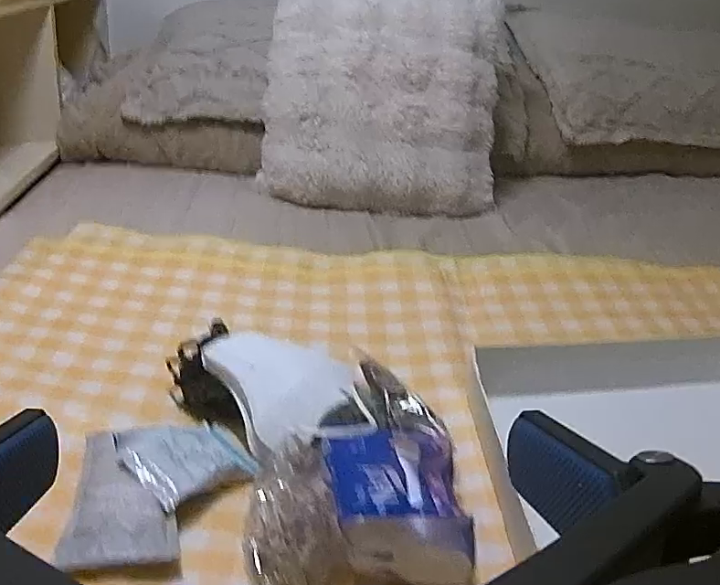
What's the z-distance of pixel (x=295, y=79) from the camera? 98.4 centimetres
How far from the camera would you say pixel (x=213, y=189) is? 102.3 centimetres
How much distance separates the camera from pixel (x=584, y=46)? 120.8 centimetres
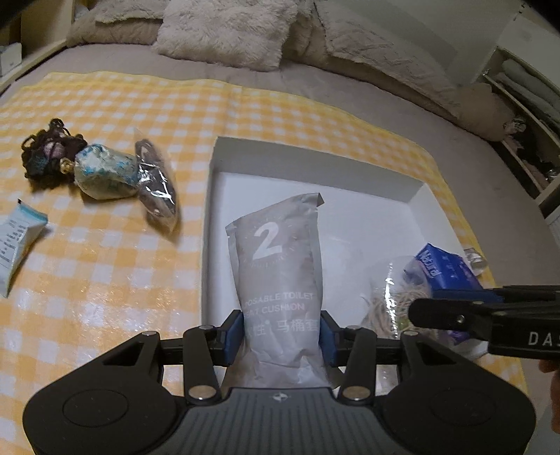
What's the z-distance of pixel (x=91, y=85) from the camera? 32.6 centimetres
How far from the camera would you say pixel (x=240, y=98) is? 42.5 centimetres
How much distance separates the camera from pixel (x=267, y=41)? 49.1 centimetres
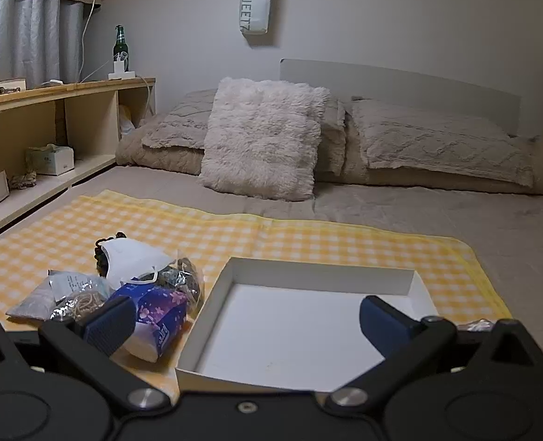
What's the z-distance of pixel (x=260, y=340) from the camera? 45.4 centimetres
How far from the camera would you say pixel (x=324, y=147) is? 109.8 centimetres
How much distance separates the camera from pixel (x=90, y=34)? 131.2 centimetres
